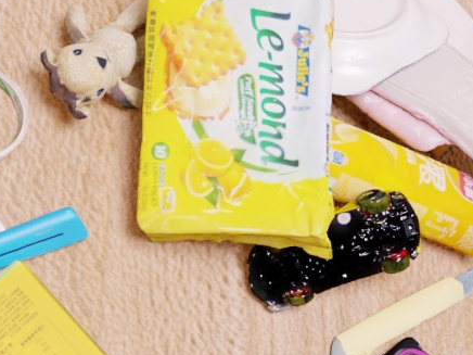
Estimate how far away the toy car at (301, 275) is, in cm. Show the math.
Edges: (248, 277), (418, 219)
Real span: about 15.3 cm
Span in the image = sqrt((418 - 248)^2 + (277 - 219)^2) = 180 px
Focal length: about 1000 px
Depth = focal length * real span / span in the image = 1000 * 15.3 / 180 = 85.0 cm
